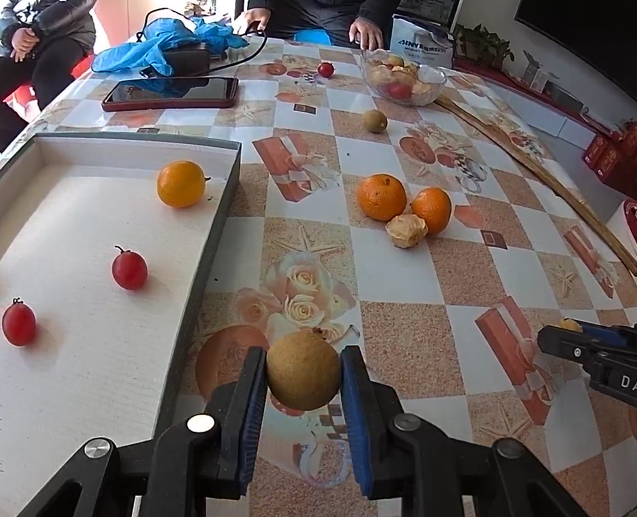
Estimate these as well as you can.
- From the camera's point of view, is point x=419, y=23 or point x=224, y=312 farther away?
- point x=419, y=23
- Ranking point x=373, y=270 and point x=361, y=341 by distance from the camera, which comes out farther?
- point x=373, y=270
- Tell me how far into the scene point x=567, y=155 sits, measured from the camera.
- around 197.4 centimeters
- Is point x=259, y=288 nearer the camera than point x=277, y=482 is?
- nope
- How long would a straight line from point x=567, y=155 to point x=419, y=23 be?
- around 147.3 centimeters
